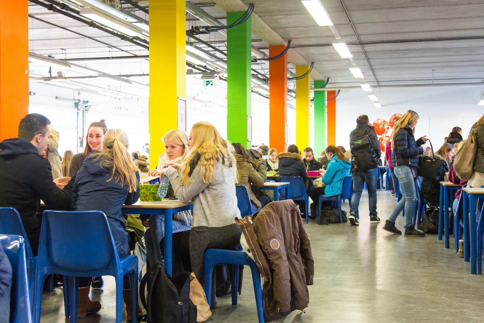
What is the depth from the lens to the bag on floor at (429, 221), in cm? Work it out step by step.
Edges: (432, 205), (432, 233)
True size across the view ~ 36.4 cm
Size in the image = 233 - 205 = 28 px
Focal length ~ 430 px
Distance = focal length * true size / size in the image = 430 * 36.4 / 28 = 559.0 cm
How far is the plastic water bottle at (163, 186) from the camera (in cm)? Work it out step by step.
Edges: (167, 177), (160, 197)
True size across the view ~ 14.4 cm
Size in the image = sqrt((167 - 160)**2 + (197 - 177)**2) = 21 px
Distance = focal length * true size / size in the image = 430 * 14.4 / 21 = 294.9 cm
